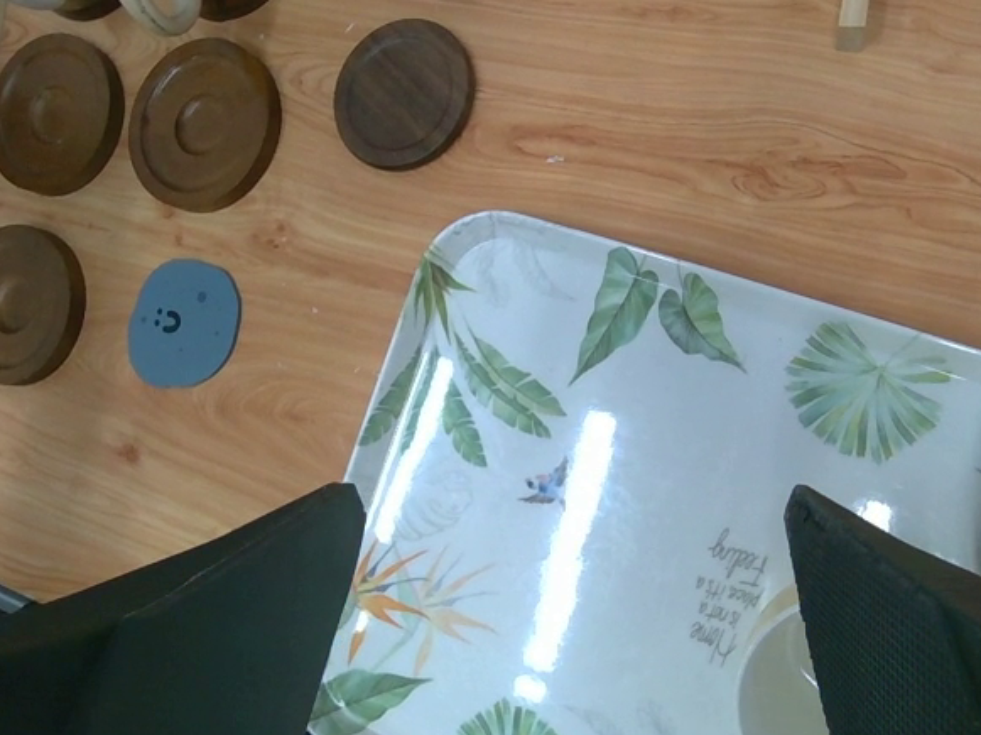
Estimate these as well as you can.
Was the camera aimed too far right to have the blue coaster at (186, 311) centred? Return JSON.
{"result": "yes"}
Suppose a camera move to centre the blue coaster at (186, 311) is too large. Which side of centre will the blue coaster at (186, 311) end up on, right or left? Return JSON.
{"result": "right"}
